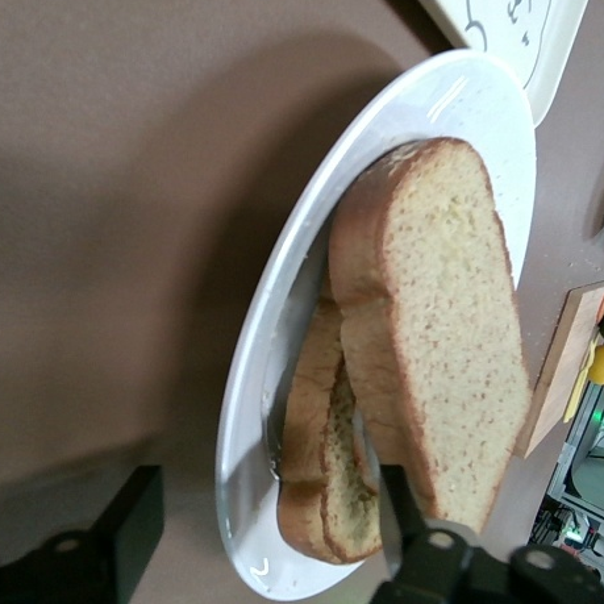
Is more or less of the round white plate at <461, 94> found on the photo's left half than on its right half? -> less
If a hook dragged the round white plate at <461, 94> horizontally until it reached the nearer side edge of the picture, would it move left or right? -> right
